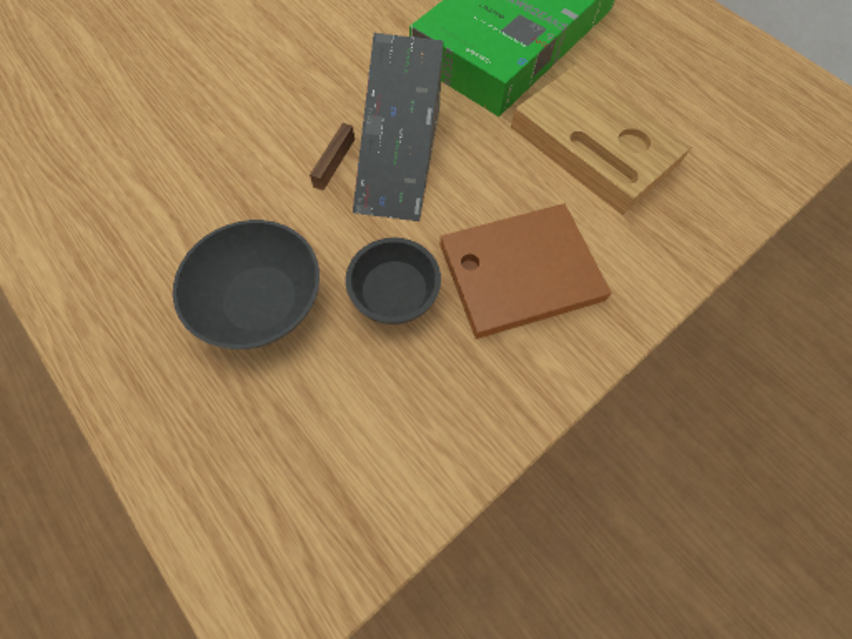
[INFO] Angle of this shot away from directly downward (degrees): 23°
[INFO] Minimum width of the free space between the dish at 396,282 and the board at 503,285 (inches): 0.6 inches
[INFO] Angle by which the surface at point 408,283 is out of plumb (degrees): 90°
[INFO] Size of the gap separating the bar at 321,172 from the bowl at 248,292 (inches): 2.6 inches
